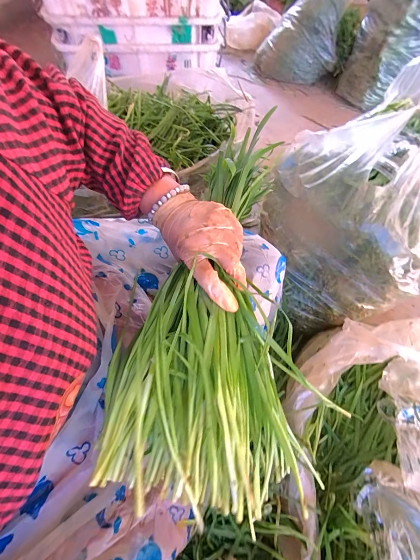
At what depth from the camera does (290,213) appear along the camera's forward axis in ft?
1.834

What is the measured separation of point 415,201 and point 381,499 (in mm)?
522

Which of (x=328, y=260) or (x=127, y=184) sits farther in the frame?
(x=328, y=260)

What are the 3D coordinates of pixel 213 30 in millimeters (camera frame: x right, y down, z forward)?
(16, -1025, 1078)

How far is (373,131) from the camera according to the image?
0.505 meters

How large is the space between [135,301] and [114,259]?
0.095 metres

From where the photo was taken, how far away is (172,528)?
1.246 ft

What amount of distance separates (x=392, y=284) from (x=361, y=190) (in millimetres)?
189

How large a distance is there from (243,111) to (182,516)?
0.962 metres

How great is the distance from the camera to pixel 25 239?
0.598 ft

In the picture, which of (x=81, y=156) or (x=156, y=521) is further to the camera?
(x=156, y=521)

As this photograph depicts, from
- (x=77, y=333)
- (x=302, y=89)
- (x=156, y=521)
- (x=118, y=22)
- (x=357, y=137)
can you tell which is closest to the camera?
(x=77, y=333)

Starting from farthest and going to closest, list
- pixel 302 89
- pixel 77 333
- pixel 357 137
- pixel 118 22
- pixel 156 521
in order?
pixel 302 89
pixel 118 22
pixel 357 137
pixel 156 521
pixel 77 333

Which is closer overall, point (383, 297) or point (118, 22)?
point (383, 297)

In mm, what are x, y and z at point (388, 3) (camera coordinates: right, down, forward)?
(861, -1332, 1265)

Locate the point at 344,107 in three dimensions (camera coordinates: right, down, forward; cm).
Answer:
(86.5, -111.2, 168.6)

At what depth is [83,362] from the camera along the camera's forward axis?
22.4 centimetres

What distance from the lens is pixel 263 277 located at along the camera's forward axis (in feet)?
1.471

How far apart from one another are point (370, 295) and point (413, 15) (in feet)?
5.473

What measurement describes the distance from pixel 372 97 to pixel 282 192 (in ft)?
5.139

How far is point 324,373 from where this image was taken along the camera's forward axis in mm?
508

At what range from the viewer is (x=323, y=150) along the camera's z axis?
0.541m

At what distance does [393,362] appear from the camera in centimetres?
51.7
